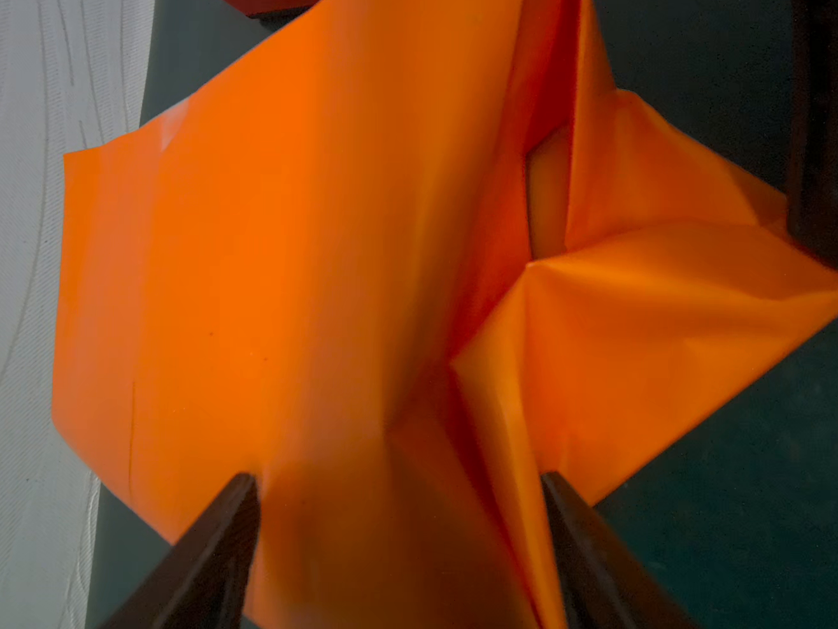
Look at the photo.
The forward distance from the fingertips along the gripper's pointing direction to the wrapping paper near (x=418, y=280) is 0.3 in.
